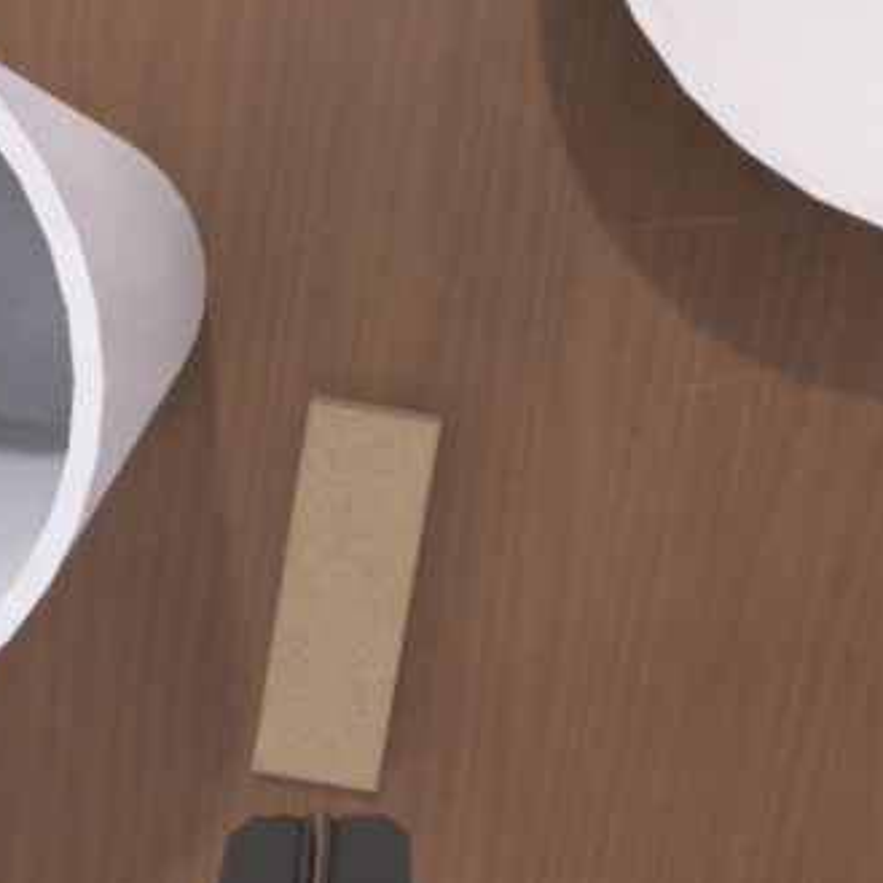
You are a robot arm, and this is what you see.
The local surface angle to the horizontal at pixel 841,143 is 54°.
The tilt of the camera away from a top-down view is 12°.
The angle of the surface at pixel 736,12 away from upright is 47°.
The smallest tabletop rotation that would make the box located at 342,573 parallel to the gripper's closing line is 80°.
